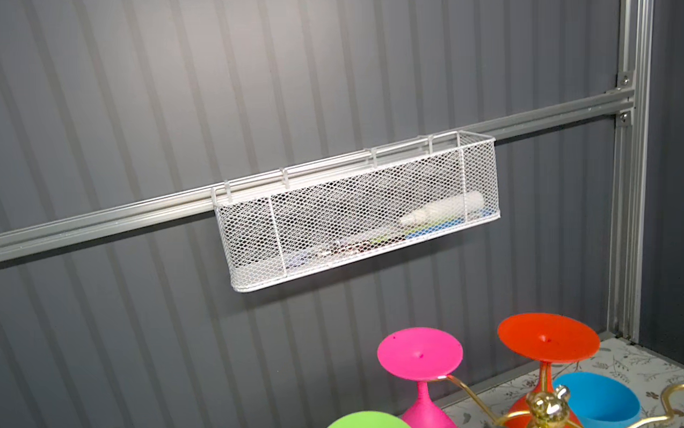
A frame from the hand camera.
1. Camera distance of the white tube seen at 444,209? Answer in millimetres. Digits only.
519
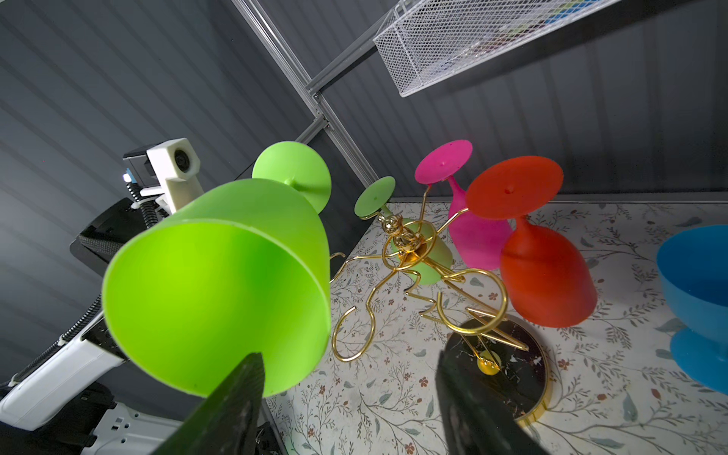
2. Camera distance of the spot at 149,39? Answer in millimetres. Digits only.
620
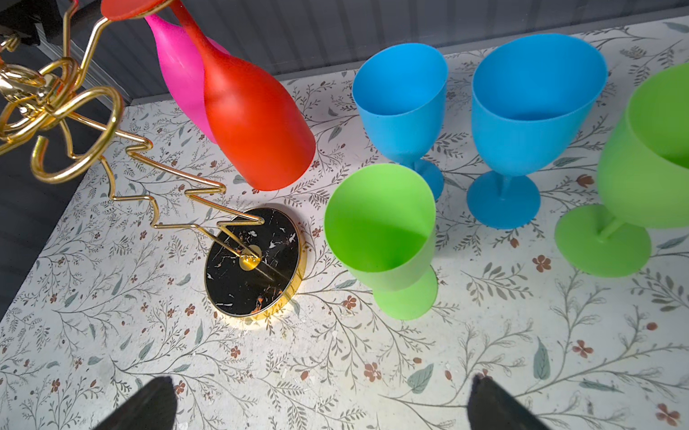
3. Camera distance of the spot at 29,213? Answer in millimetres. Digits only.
623
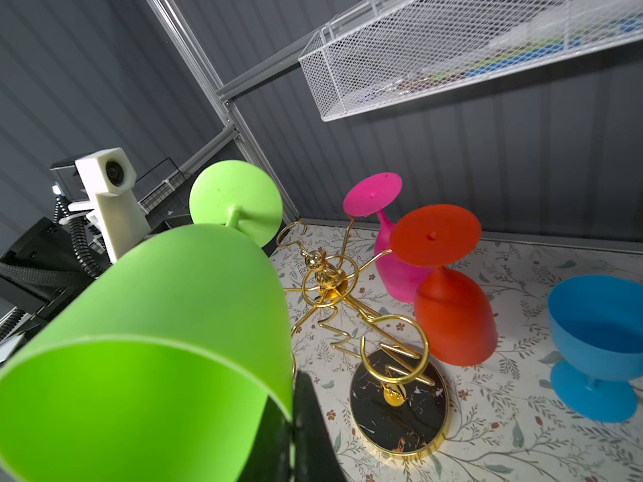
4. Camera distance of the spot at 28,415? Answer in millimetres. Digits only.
70
